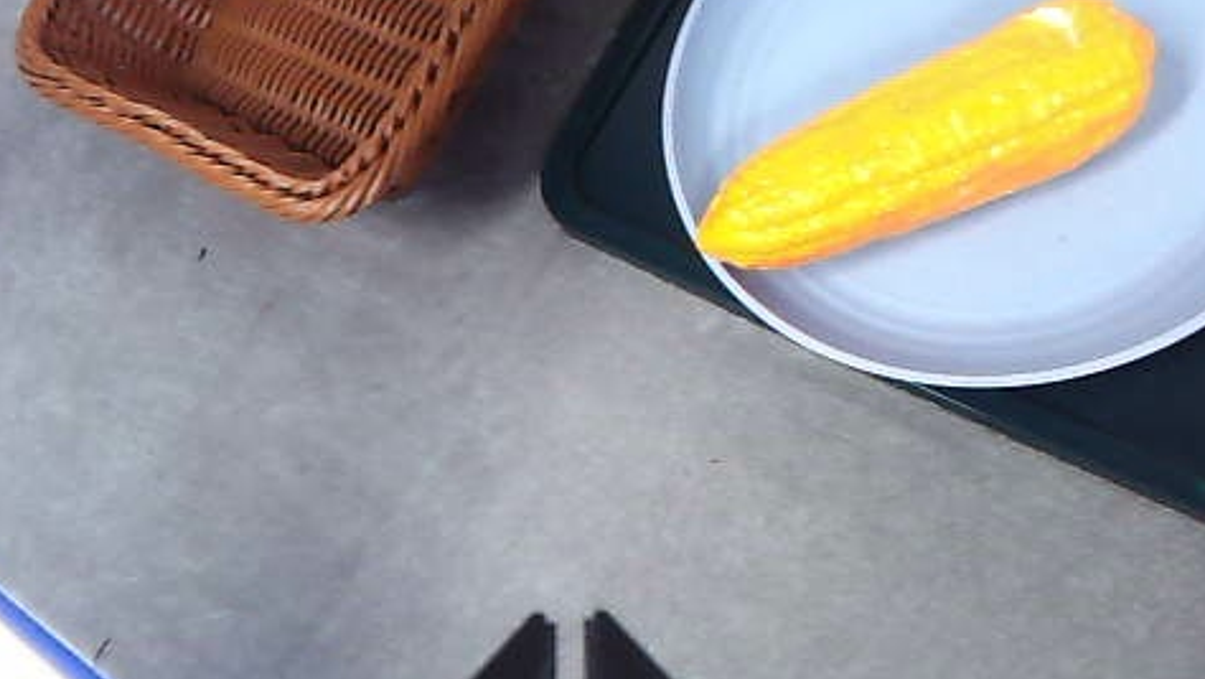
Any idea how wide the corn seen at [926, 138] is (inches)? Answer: 1.7 in, roughly.
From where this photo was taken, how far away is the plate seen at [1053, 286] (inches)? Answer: Estimated at 13.6 in.
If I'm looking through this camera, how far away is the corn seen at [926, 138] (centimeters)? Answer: 32.7 cm.
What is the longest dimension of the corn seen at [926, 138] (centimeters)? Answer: around 13.6 cm
